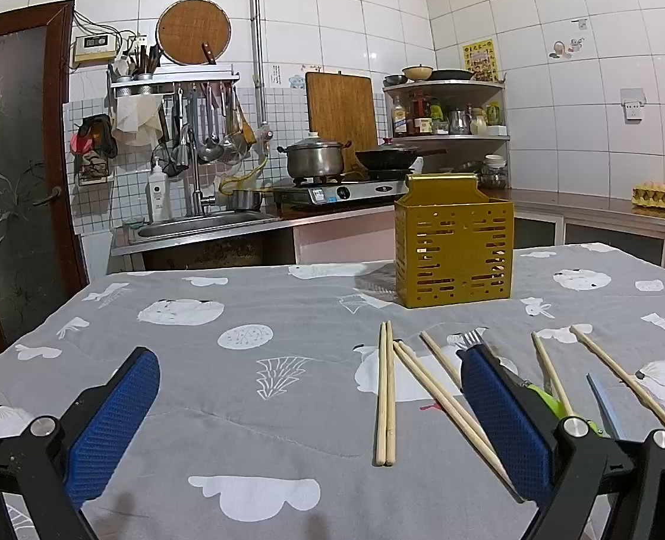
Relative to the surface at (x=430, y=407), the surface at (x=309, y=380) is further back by 0.05 meters.
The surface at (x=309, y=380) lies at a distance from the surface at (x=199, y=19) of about 1.75 meters.
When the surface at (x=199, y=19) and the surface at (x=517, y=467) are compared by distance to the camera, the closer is the surface at (x=517, y=467).
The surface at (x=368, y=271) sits 0.59 meters from the camera.
